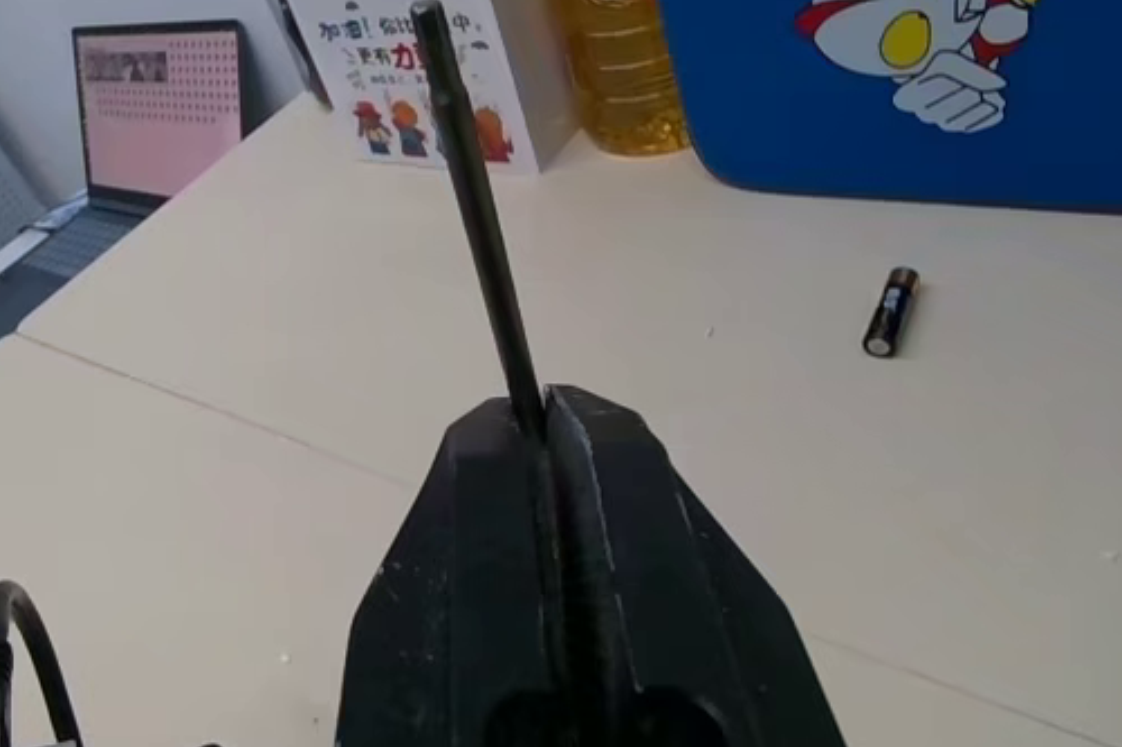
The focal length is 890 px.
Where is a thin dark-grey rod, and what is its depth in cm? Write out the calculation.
Location: (476, 220)
Endpoints: (424, 1), (533, 436)
Size in the image = sqrt((533 - 424)**2 + (436 - 1)**2) = 448 px
Physical size ~ 4.4 cm
Distance from the camera = focal length * physical size / size in the image = 890 * 4.4 / 448 = 8.7 cm
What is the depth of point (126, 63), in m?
1.03
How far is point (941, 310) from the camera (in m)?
0.37
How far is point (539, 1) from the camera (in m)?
0.52
